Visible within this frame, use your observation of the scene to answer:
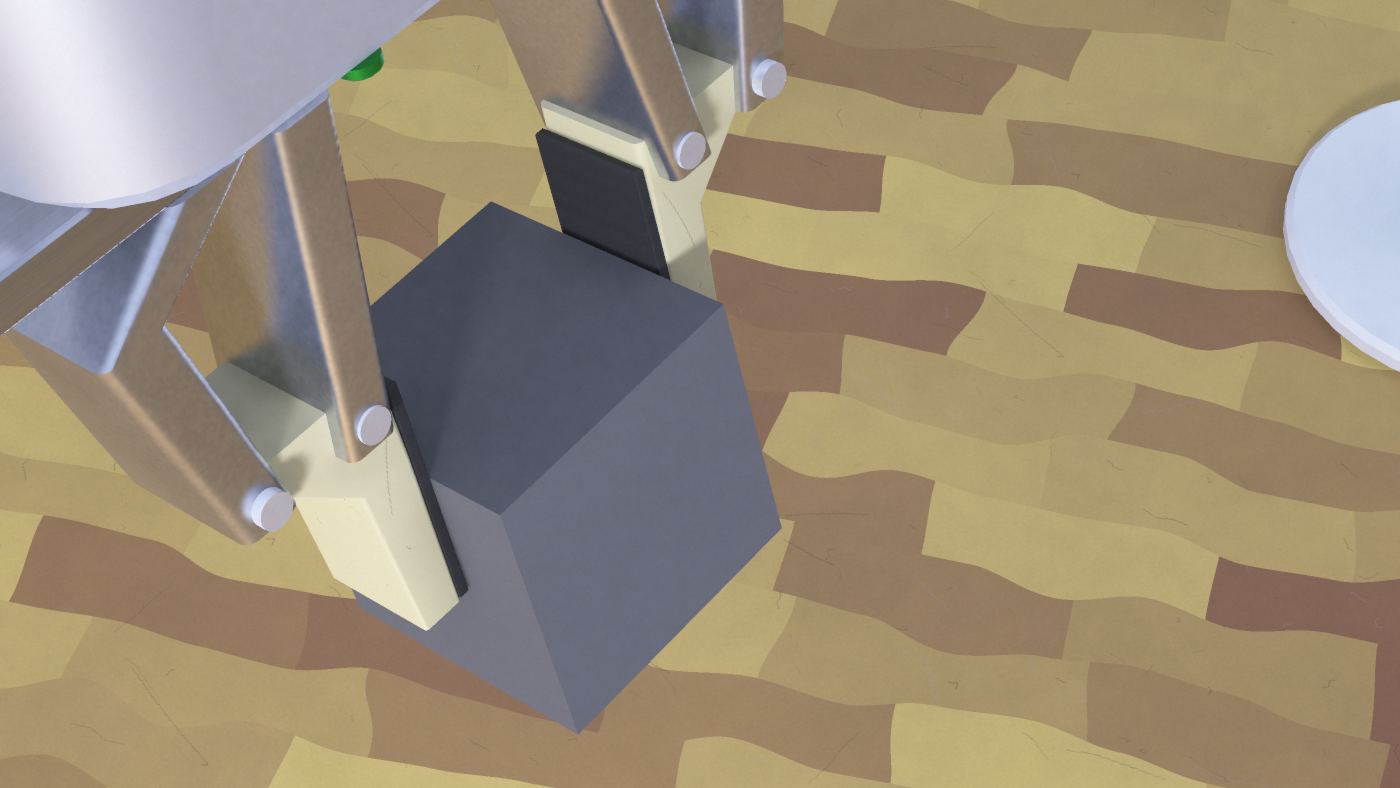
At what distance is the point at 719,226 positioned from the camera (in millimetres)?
838

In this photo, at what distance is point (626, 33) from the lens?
0.323 m

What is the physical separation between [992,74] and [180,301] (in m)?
0.253

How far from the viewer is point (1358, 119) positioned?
854 mm

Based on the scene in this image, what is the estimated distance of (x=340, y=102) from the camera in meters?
0.871

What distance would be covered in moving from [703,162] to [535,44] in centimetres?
2.5

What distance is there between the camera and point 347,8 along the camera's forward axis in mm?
274

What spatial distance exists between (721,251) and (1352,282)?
0.179 m

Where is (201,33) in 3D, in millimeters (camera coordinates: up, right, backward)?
(33, -45, -261)

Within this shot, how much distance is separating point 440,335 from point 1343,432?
49.0 centimetres

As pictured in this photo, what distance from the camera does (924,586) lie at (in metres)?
0.757

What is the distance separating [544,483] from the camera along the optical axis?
327 mm

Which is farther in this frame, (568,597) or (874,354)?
(874,354)

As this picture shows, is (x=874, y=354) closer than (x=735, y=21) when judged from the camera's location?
No

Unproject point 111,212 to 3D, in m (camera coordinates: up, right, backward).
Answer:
(0.017, -0.056, -0.277)

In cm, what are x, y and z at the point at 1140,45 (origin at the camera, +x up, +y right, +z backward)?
(10.7, 13.5, -88.6)

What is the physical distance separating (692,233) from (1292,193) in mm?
518

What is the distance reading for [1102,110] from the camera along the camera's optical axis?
2.848 ft

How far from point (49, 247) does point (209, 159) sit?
0.060 feet

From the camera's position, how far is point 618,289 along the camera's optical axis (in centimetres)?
34.6
